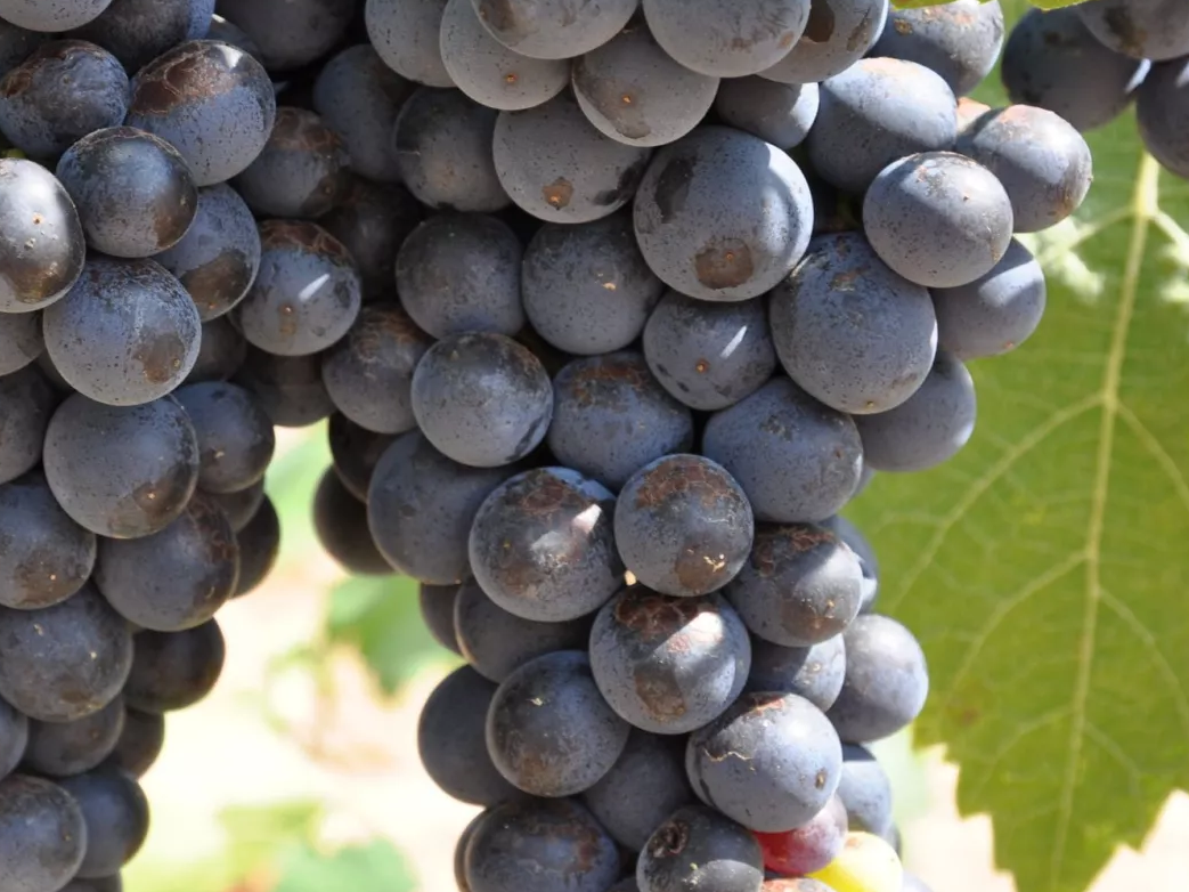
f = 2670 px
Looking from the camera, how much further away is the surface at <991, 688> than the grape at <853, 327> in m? The depth offset of the surface at <991, 688> relative to the grape at <853, 327> is 0.113 meters.
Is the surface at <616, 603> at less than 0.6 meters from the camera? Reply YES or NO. YES.
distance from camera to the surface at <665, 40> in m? The camera sees the surface at <665, 40> at a depth of 0.229 meters.
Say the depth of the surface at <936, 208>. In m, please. The surface at <936, 208> lies at roughly 0.240 meters from the camera.
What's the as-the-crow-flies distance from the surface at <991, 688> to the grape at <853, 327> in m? The grape at <853, 327> lies at a distance from the surface at <991, 688> of about 0.128 meters.
